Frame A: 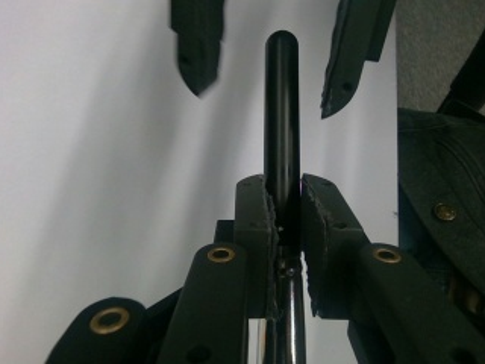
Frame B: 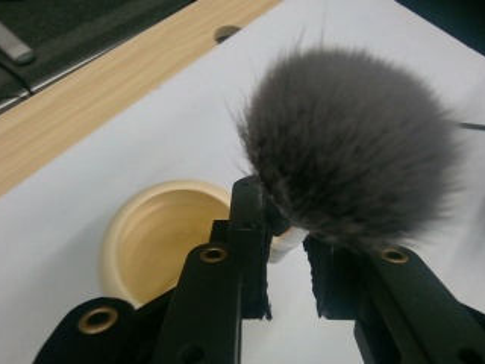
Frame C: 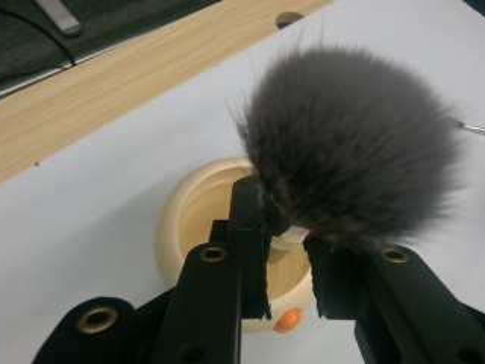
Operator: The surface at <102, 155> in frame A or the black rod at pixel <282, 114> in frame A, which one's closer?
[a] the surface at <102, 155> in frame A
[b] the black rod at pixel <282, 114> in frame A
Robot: b
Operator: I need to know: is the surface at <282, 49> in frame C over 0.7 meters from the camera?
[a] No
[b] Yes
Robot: a
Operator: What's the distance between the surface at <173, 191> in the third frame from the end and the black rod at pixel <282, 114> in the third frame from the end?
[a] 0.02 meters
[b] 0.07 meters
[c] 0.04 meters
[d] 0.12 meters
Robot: d
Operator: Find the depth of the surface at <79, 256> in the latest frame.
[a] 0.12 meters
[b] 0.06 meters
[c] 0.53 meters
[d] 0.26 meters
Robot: d
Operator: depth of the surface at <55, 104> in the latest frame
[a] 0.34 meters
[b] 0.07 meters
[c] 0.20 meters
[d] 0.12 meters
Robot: a
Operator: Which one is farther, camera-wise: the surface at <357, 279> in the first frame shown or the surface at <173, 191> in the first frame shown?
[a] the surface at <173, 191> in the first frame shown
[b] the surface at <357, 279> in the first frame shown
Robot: a
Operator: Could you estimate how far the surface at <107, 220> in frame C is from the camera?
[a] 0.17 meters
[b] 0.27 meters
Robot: b
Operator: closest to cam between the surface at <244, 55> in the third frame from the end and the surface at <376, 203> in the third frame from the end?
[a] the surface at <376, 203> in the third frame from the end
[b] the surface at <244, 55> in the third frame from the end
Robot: a
